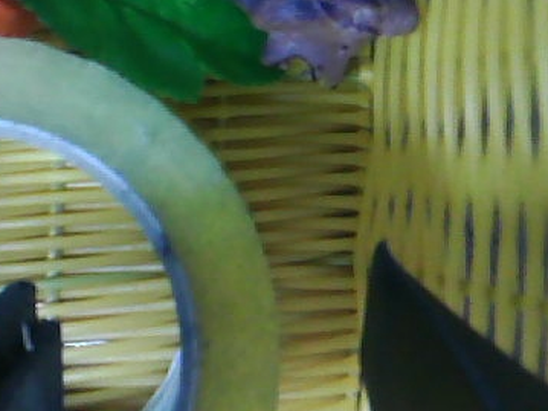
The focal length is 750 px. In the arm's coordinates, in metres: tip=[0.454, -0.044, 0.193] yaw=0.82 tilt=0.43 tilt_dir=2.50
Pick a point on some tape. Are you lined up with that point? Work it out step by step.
Tape: at (228, 281)
Going straight down, the gripper lands at: (215, 315)
Offset right in the image ≈ 0.003 m
Offset up in the image ≈ 0.006 m
Image right, in the arm's axes = (cos(yaw), sin(yaw)) = (cos(0.82), sin(0.82)) = (0.682, 0.731)
Image up, in the arm's axes = (-sin(yaw), cos(yaw)) = (-0.731, 0.682)
Move = offset right * image right + offset up * image up = 0.003 * (0.682, 0.731) + 0.006 * (-0.731, 0.682) = (-0.002, 0.006) m
Target = tip + move = (0.454, -0.044) + (-0.002, 0.006) = (0.452, -0.038) m
Length of the move = sqrt((-0.002)^2 + 0.006^2) = 0.006 m
Lined up (within 0.02 m)? 0.006 < 0.02, so yes
